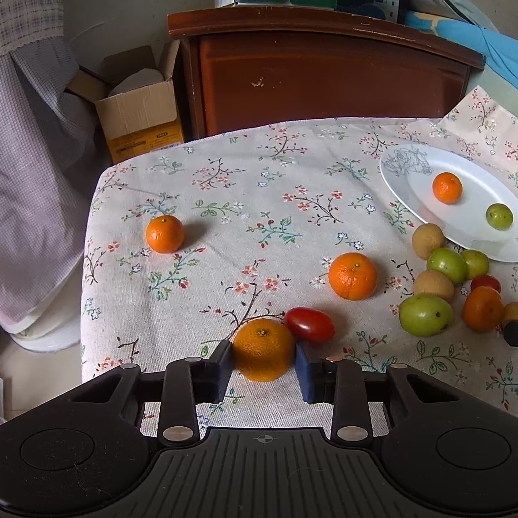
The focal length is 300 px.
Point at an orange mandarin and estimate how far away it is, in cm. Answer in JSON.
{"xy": [263, 349], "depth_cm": 13.7}
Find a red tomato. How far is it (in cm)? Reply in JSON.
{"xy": [310, 325], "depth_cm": 16.6}
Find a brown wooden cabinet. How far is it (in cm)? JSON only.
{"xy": [325, 67], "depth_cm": 29.8}
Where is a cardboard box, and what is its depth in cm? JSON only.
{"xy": [138, 116], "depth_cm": 38.0}
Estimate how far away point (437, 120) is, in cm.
39.9
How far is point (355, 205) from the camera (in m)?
0.258
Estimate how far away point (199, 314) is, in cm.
18.9
